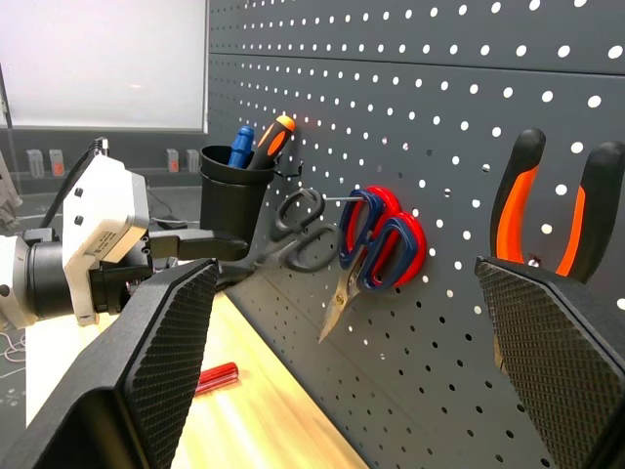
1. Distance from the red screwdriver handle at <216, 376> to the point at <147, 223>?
304 millimeters
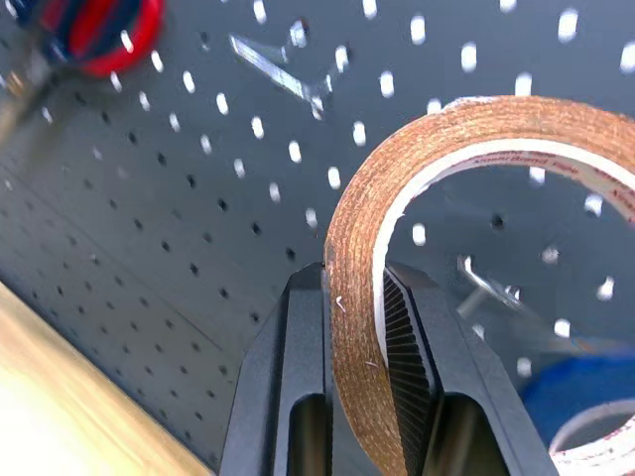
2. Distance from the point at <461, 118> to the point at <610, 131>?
35 millimeters
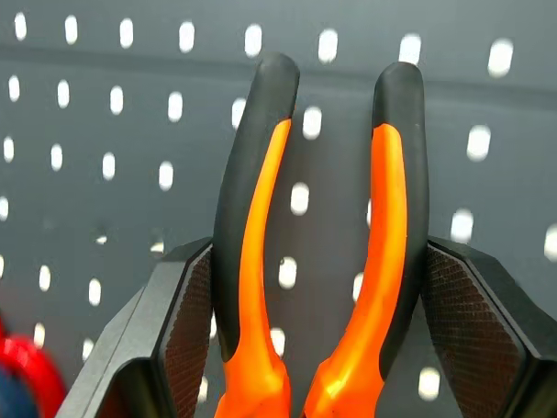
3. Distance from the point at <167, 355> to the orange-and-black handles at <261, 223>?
35 millimeters
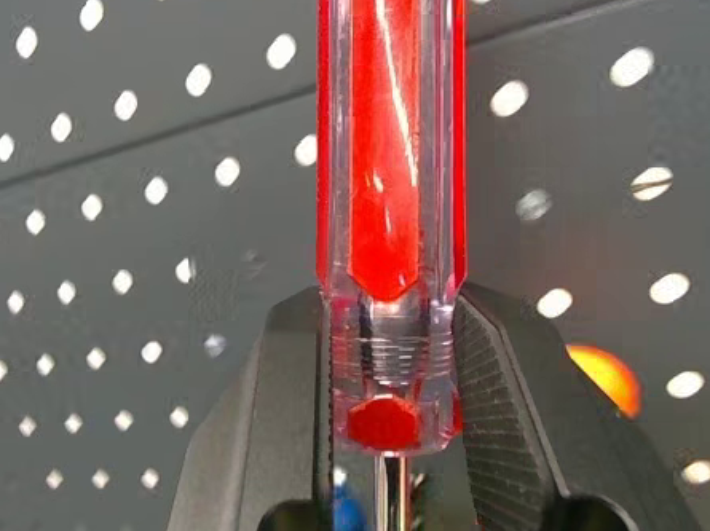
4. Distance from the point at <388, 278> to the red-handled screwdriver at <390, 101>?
26 millimeters
